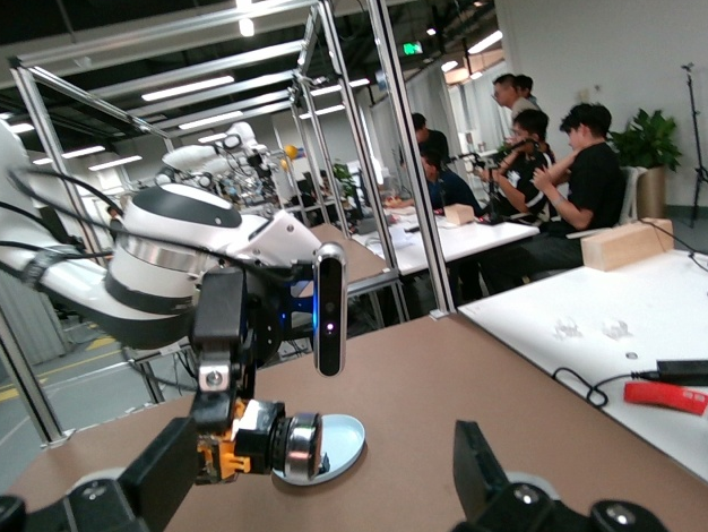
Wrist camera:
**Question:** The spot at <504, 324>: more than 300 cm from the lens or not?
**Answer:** No

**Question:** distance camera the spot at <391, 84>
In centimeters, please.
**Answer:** I'd estimate 119.0 cm.

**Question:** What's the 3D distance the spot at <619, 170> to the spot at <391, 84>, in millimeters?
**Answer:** My estimate is 1637 mm.

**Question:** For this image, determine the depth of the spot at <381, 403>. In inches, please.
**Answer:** Somewhere near 37.5 in.

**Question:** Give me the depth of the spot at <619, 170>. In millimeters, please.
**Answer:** 2228 mm.

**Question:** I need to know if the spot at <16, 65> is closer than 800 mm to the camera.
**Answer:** No

